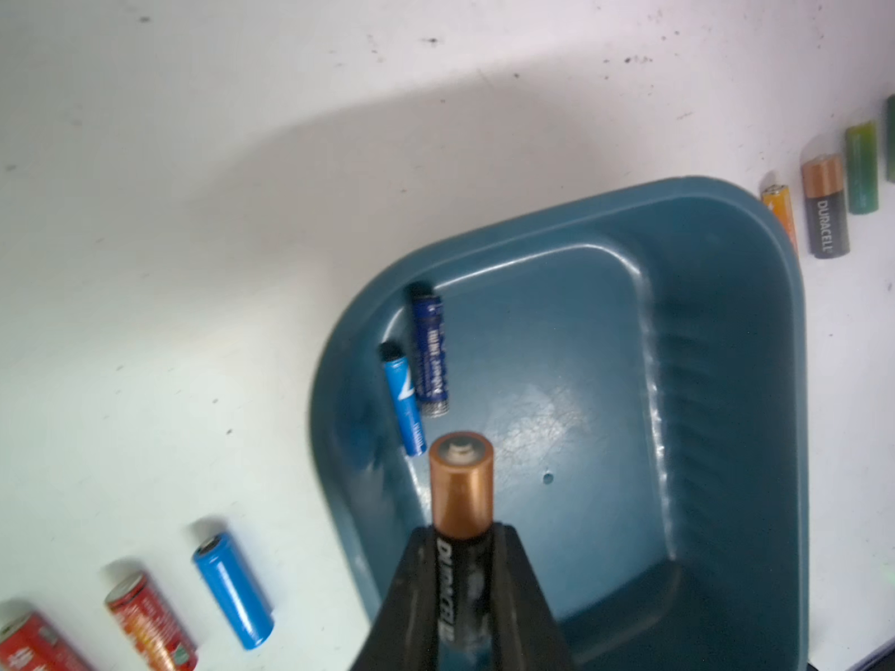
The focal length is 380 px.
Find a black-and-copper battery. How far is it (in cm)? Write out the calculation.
Pixel: (462, 453)
Edges: (436, 541), (490, 541)
Size in the image = 490 - 436 = 54 px
Real size ~ 1.2 cm
Depth = focal length * real size / size in the image = 380 * 1.2 / 54 = 8.4 cm
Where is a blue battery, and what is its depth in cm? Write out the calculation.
Pixel: (216, 557)
Edges: (207, 540), (265, 640)
Size in the image = sqrt((265 - 207)**2 + (640 - 540)**2) = 116 px
Real size ~ 5.0 cm
Depth = focal length * real size / size in the image = 380 * 5.0 / 116 = 16.4 cm
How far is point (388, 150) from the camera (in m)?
0.149
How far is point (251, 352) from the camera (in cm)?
15.2
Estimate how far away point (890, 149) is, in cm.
20.2
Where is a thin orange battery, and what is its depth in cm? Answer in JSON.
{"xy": [776, 194], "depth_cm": 18.6}
